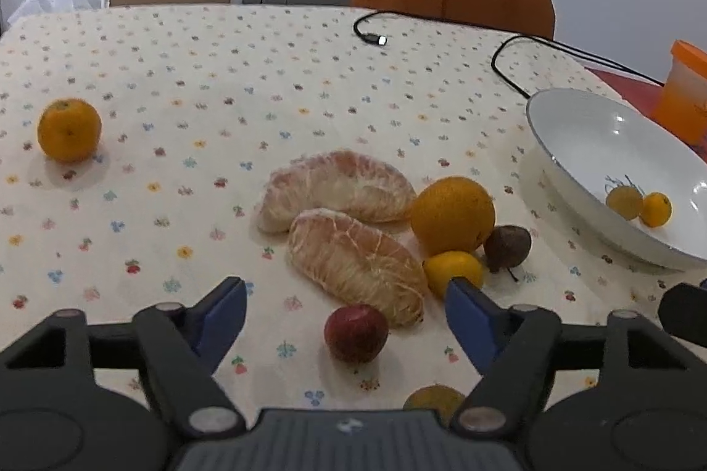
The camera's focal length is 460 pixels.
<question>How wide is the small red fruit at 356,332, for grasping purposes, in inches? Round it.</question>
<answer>Approx. 1 in.</answer>
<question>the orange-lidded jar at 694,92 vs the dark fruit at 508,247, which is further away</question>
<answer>The orange-lidded jar.</answer>
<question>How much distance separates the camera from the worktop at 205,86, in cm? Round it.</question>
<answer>Approx. 32 cm.</answer>
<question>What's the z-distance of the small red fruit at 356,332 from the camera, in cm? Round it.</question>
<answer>Approx. 17 cm.</answer>
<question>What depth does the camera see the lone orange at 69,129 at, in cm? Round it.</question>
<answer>Approx. 22 cm.</answer>
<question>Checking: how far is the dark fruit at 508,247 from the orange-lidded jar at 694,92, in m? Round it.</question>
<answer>Approx. 0.41 m.</answer>
